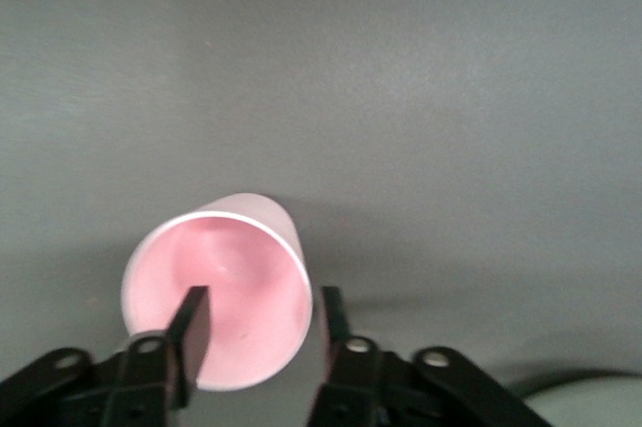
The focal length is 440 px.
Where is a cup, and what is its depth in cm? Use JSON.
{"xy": [246, 280], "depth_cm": 23.0}
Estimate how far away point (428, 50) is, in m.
0.249
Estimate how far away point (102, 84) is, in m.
0.260
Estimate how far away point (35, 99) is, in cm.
26.3
